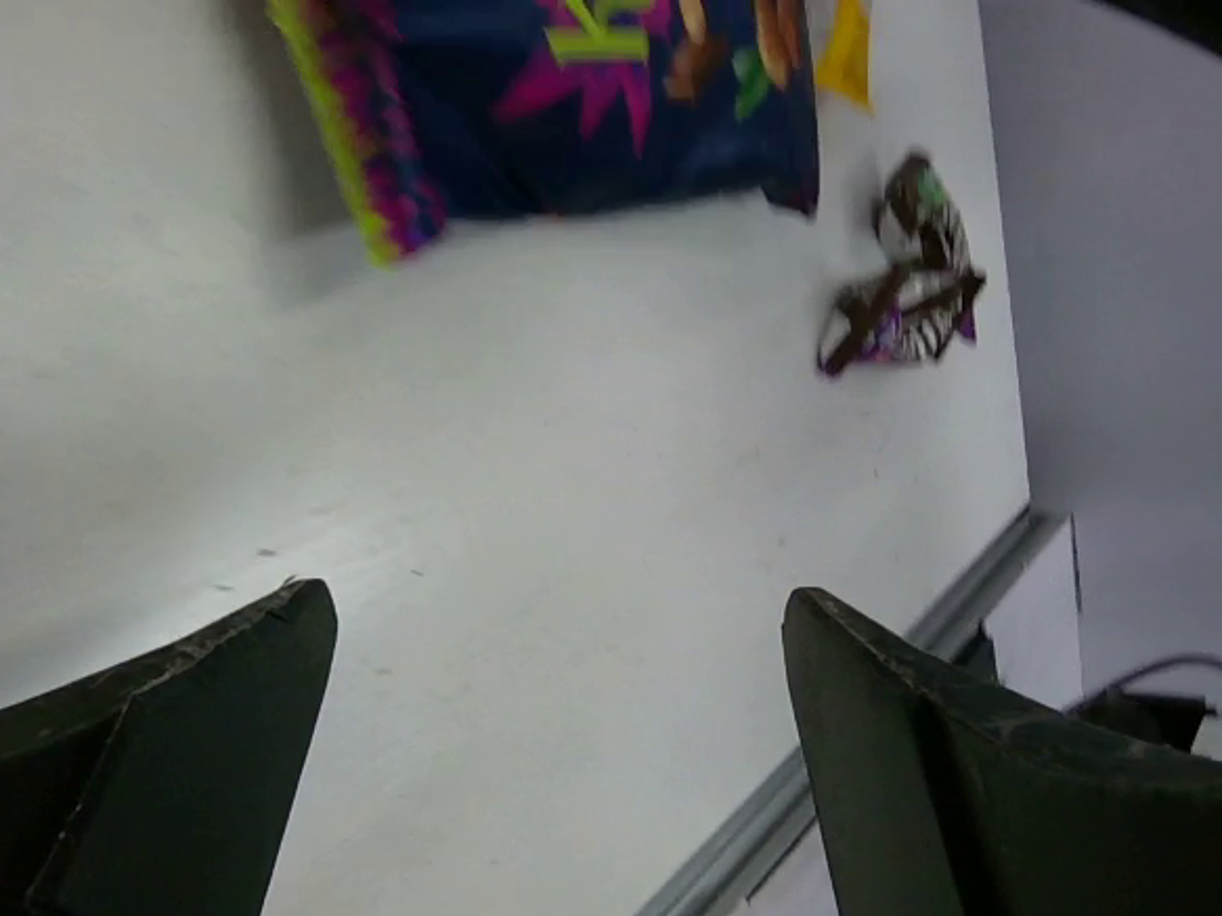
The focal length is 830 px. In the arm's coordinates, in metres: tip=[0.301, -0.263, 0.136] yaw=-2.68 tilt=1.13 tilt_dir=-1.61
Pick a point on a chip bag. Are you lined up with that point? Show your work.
Chip bag: pixel (470, 110)
Spot straight below the gripper: (278, 578)
Error right in the image: about 0.031 m
Error up in the image: about 0.128 m
Image right, in the arm's axes = (cos(yaw), sin(yaw)) = (cos(-2.68), sin(-2.68)) = (-0.895, -0.445)
Image up, in the arm's axes = (-sin(yaw), cos(yaw)) = (0.445, -0.895)
Move = error right * image right + error up * image up = 0.031 * (-0.895, -0.445) + 0.128 * (0.445, -0.895) = (0.029, -0.128) m
Goal = tip + move = (0.301, -0.263) + (0.029, -0.128) = (0.330, -0.391) m
Distance to move = sqrt(0.029^2 + (-0.128)^2) = 0.131 m
Lined up (within 0.02 m)? 0.131 >= 0.02, so no
